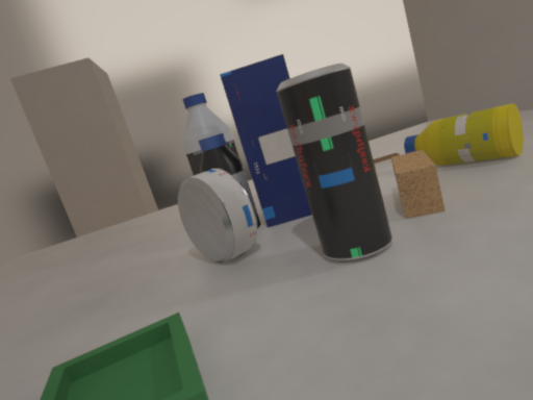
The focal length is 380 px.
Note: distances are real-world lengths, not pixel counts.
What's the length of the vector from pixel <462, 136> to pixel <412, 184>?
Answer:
15cm
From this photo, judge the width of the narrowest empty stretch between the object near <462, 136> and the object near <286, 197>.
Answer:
12cm
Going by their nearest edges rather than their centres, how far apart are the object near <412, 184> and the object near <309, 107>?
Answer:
3cm
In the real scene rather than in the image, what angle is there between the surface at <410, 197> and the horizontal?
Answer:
90°
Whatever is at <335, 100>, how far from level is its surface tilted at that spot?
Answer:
90°
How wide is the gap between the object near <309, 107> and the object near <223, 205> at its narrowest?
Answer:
6cm
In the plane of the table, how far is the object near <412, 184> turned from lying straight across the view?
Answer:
74°
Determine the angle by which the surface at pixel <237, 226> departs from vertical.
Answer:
10°
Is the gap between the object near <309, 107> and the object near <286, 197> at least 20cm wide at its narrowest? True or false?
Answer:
false
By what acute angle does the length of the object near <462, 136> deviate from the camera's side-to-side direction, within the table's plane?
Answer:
44°
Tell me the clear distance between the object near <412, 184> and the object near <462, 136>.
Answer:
6cm
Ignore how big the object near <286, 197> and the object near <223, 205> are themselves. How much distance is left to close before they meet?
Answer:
5cm
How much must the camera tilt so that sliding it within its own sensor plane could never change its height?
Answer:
79°
